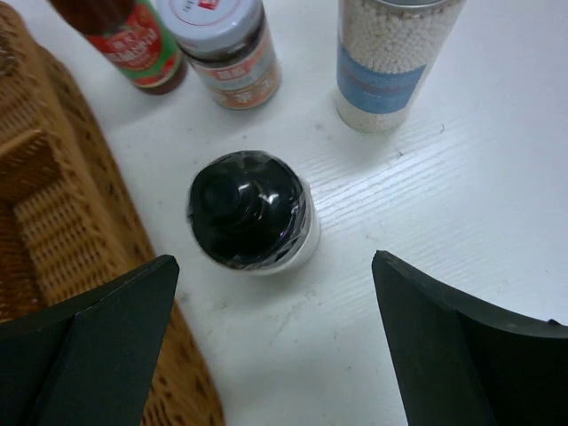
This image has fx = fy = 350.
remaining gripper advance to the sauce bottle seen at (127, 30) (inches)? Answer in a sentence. Only counting the approach direction, the sauce bottle seen at (127, 30) is forward of the fingertip plane by 6.1 in.
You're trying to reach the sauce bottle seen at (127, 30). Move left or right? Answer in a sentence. To line up with the sauce bottle seen at (127, 30), the gripper must shift left.
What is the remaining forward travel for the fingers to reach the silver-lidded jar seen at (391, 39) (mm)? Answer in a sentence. The approach-axis offset between the TCP and the silver-lidded jar seen at (391, 39) is 87 mm.
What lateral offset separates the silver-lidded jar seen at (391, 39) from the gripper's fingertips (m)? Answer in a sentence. I need to move sideways to line up with the silver-lidded jar seen at (391, 39), and the move is 0.056 m right.
